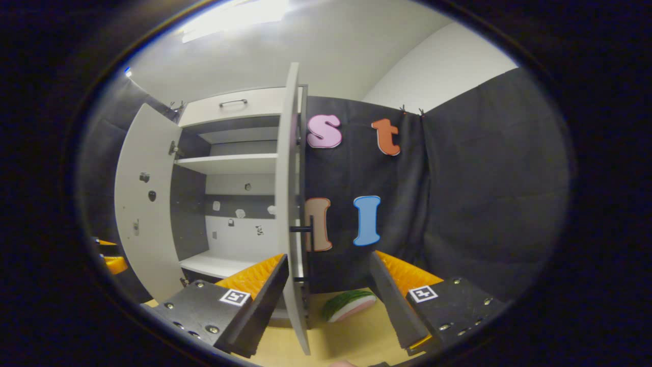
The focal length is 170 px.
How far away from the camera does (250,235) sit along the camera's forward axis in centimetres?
70.5

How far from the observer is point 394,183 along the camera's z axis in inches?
35.33

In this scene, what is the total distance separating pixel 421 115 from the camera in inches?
39.26

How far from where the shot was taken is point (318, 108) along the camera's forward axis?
2.918 ft

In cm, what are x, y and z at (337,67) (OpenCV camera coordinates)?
(13.8, -176.3, 156.4)

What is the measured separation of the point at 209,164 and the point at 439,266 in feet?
4.300

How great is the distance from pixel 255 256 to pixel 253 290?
29.87 inches

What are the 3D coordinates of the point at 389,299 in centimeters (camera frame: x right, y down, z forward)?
(4.2, 8.4, 7.8)

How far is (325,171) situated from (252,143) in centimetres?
41.1

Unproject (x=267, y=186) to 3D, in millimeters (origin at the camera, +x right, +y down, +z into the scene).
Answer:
(-285, -6, 743)

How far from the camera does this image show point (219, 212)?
0.690 m

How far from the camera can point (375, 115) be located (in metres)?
0.946

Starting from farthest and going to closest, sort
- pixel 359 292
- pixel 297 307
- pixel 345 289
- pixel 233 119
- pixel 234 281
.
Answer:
pixel 345 289 > pixel 359 292 > pixel 233 119 > pixel 297 307 > pixel 234 281

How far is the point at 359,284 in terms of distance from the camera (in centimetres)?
79.0

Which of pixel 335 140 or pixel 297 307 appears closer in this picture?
pixel 297 307

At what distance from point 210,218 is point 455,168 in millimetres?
1395

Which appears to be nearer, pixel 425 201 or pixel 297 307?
pixel 297 307

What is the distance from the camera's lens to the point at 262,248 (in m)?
0.705

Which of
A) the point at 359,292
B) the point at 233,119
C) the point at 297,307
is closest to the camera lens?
the point at 297,307

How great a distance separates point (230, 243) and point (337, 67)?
2356 mm

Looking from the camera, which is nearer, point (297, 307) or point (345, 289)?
point (297, 307)

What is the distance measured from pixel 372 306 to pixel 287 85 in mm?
968

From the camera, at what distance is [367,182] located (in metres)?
0.864
